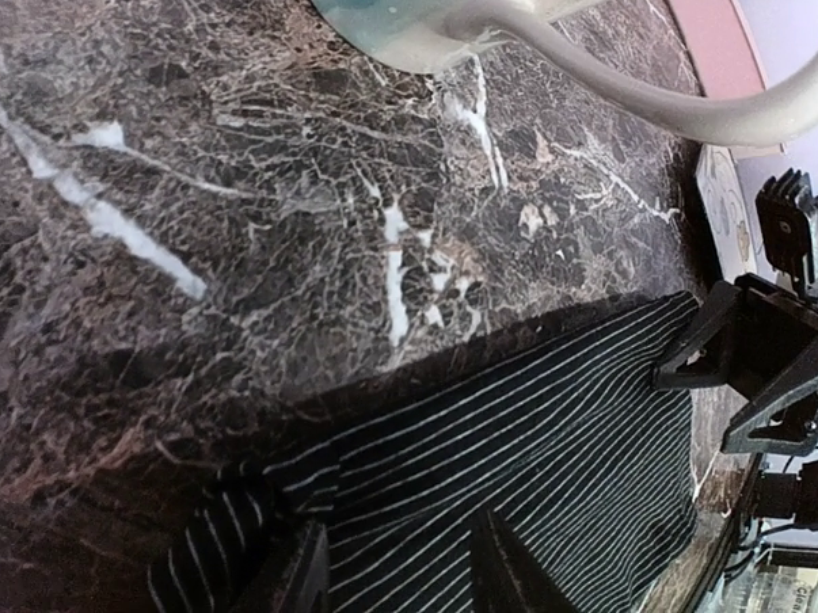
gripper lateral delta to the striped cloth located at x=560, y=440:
Right by 61 mm.
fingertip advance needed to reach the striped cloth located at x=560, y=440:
59 mm.
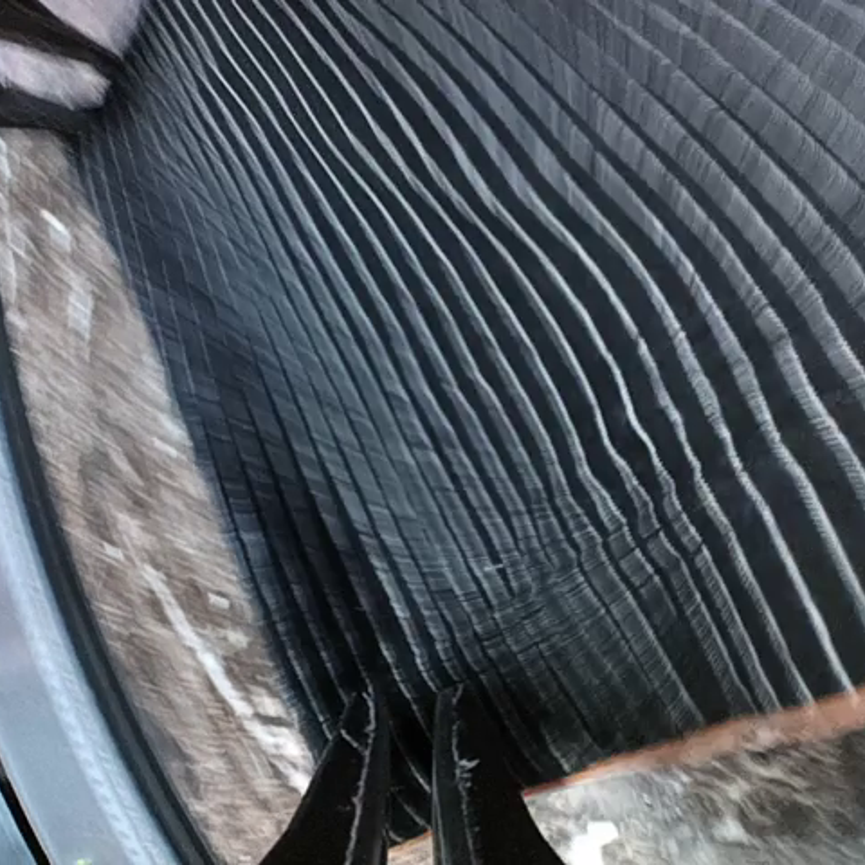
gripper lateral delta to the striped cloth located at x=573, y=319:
Right by 25 mm.
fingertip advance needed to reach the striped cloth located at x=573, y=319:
26 mm.
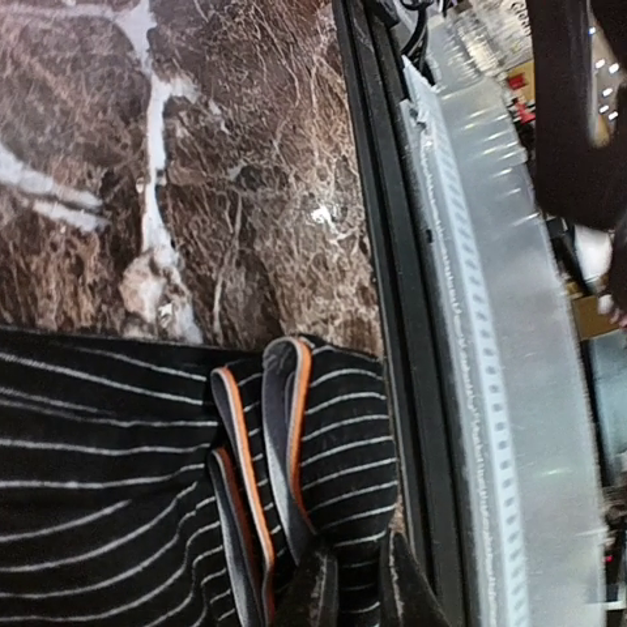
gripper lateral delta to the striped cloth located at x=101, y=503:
Left by 48 mm.
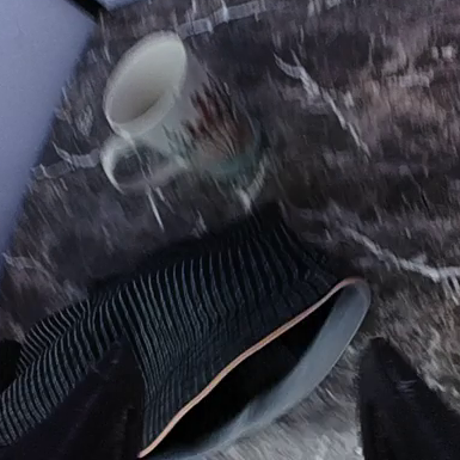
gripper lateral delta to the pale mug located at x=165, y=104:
Left by 64 mm.
